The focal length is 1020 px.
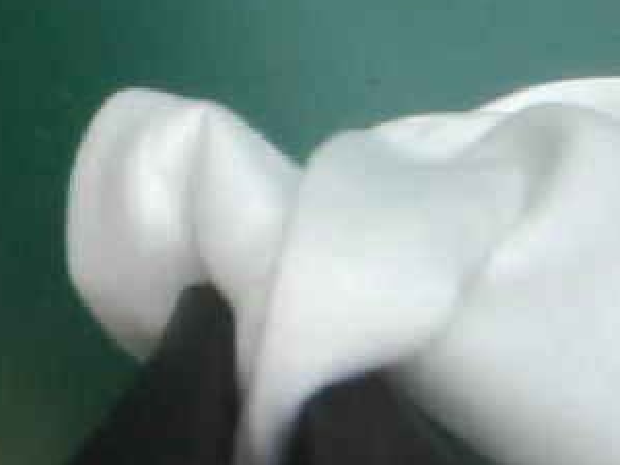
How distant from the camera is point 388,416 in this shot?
0.296ft

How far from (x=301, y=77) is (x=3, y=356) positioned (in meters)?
0.112

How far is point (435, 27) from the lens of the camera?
282 mm

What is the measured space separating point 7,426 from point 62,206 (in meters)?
0.060

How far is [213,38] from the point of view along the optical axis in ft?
0.938

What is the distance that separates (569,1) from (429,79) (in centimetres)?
4.4

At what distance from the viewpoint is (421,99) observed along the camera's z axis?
28.0cm

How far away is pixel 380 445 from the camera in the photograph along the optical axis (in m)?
0.086

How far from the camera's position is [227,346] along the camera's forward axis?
102mm

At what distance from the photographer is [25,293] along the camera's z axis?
0.927 feet

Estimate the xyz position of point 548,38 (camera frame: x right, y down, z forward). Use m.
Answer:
(0.066, -0.054, 0.280)

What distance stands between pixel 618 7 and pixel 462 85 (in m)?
0.048

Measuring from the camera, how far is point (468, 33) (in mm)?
281

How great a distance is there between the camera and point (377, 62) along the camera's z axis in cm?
28.2

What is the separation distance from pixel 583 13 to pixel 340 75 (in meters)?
0.069

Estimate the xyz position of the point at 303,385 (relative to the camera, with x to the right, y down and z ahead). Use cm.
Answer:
(-0.1, 1.4, 9.5)

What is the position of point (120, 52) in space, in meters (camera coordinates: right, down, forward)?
(-0.055, -0.052, 0.288)
